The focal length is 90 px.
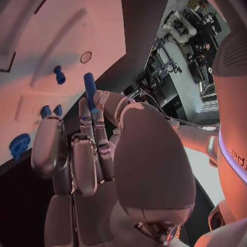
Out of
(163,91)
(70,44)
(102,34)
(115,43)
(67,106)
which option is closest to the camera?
(70,44)

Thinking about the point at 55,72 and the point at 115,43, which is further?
the point at 115,43

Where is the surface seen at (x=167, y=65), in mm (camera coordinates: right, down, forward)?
(739, -784, 1250)

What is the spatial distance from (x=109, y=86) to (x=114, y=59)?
16.0 centimetres

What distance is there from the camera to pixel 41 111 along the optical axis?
126 millimetres

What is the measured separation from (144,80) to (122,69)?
340mm

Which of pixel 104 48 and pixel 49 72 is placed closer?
pixel 49 72

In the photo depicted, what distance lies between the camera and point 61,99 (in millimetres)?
165

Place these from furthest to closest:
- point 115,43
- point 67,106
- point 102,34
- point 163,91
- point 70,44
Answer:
1. point 163,91
2. point 67,106
3. point 115,43
4. point 102,34
5. point 70,44

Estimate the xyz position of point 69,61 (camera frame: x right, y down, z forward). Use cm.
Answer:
(-8.1, -7.7, 10.3)

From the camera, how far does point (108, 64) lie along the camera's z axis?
207 millimetres

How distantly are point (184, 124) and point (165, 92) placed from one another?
111.5 centimetres

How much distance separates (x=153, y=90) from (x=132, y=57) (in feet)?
1.147

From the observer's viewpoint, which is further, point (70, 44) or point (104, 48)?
point (104, 48)

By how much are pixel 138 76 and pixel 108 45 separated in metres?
0.450

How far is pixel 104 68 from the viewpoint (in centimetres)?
20.7

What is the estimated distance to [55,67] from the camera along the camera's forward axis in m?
0.091

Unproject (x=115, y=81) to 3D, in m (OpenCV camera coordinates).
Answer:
(-0.033, -0.147, 0.365)

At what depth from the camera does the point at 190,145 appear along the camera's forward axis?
1.166 feet

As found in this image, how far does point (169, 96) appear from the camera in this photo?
4.499 ft

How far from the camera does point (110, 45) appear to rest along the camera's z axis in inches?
5.78

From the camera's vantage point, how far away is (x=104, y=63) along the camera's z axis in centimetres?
18.6

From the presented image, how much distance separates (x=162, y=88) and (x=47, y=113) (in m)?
1.549
